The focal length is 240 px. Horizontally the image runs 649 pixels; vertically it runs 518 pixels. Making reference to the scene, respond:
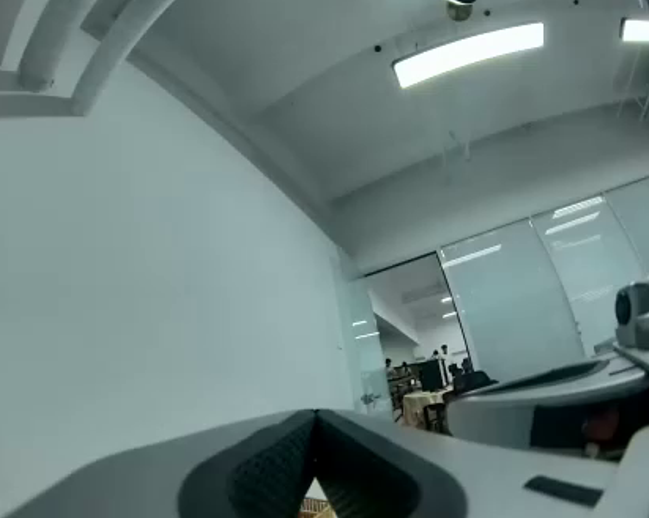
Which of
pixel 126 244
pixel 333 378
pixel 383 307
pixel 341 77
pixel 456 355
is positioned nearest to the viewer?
pixel 126 244

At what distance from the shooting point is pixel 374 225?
2588 millimetres

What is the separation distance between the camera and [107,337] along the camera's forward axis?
1.434 feet

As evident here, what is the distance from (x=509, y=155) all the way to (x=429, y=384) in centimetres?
274.0

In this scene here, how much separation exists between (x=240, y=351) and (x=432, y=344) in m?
4.469

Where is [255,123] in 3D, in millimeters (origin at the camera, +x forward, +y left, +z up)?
(1909, 572, 1192)

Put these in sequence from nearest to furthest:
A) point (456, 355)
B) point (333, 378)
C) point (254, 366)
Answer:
point (254, 366) → point (333, 378) → point (456, 355)

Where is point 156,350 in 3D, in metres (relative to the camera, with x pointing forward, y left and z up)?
(0.542, 0.474, -0.247)

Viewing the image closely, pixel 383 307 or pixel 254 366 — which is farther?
pixel 383 307

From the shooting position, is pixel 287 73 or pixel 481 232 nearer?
pixel 287 73

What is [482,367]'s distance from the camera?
5.444ft

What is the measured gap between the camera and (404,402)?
8.378 ft

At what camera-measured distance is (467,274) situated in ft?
6.538

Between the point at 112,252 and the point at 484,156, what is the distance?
297.5 centimetres

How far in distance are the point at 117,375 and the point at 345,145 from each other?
2.446 meters

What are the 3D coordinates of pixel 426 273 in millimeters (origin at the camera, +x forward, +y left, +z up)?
(4529, -2012, -247)

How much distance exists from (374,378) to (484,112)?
263.0cm

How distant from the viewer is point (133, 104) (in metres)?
0.733

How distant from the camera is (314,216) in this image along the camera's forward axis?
249.0cm

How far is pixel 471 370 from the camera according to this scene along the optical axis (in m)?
1.684

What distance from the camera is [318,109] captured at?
6.342ft

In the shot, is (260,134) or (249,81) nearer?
(249,81)

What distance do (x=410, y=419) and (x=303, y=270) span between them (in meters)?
2.419
